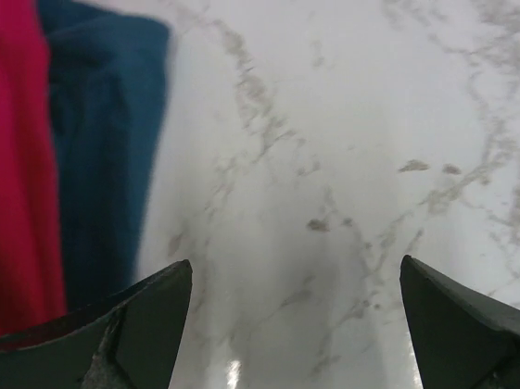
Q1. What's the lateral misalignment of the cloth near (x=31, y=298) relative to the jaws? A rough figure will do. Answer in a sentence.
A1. The off-center distance of the cloth near (x=31, y=298) from the gripper centerline is 8 centimetres left.

